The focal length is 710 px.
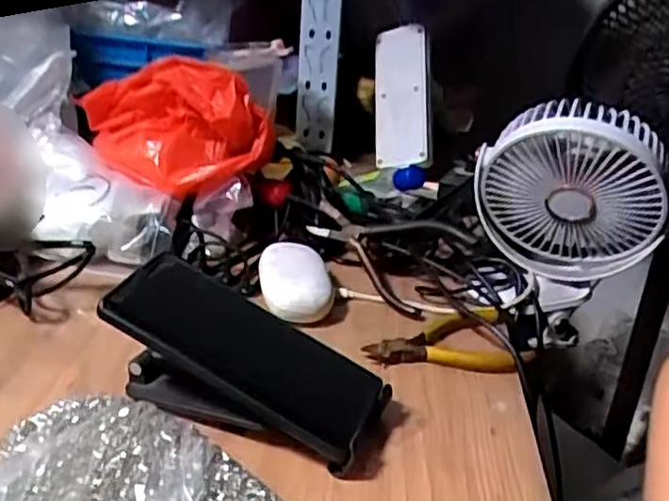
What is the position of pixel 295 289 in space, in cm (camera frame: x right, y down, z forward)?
(-3.0, 3.0, 53.6)

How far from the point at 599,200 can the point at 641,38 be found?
36.6 cm

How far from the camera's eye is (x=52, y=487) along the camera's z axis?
13.05 inches

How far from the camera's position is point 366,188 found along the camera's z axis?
2.390ft

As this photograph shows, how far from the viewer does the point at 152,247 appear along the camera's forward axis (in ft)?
1.937

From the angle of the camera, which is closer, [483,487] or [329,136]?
[483,487]

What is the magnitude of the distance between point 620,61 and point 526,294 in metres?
0.430

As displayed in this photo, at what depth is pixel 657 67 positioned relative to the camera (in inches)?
33.51

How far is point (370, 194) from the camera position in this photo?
28.24 inches

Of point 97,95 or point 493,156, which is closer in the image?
point 493,156

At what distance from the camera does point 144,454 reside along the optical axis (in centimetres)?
35.2

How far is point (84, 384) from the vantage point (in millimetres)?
461

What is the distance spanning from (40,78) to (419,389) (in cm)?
45.7

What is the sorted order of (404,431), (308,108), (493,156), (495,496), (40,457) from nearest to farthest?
(40,457), (495,496), (404,431), (493,156), (308,108)

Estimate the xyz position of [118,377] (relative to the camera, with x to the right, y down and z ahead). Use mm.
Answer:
(-140, 82, 457)

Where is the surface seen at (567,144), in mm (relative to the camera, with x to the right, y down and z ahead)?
(186, -84, 562)

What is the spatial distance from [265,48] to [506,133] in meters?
0.328

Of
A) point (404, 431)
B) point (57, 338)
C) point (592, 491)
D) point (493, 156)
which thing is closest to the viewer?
point (404, 431)

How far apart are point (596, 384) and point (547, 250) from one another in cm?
90.9

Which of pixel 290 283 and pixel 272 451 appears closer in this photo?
pixel 272 451

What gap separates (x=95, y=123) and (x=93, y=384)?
1.151ft

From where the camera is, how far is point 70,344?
49.4 cm

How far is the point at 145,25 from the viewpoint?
960mm
